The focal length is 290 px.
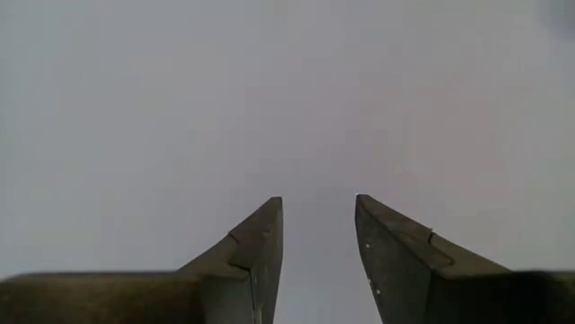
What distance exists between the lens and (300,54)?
6.23 inches

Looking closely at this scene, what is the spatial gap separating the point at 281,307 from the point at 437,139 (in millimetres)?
119

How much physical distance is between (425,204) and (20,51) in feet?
0.767

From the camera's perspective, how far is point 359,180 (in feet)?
0.503

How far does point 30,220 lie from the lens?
152mm

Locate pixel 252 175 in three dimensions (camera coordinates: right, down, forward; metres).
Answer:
(-0.018, 0.007, 0.154)

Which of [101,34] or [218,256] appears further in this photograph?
[101,34]

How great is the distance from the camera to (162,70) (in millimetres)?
158

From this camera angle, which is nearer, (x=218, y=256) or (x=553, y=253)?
(x=218, y=256)

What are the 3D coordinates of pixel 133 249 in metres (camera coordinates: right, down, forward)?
(-0.080, 0.045, 0.151)

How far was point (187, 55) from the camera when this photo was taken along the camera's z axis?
0.519 ft

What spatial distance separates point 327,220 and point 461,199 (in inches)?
2.82

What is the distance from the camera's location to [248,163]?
154 millimetres

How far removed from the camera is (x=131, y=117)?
0.511 feet

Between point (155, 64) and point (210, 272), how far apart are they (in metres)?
0.138

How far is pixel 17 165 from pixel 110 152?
50 mm

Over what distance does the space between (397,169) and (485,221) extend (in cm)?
5.3

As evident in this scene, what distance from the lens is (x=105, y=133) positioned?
0.509 ft

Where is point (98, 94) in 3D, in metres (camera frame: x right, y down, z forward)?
(-0.103, -0.037, 0.157)

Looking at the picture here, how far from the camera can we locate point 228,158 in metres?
0.154
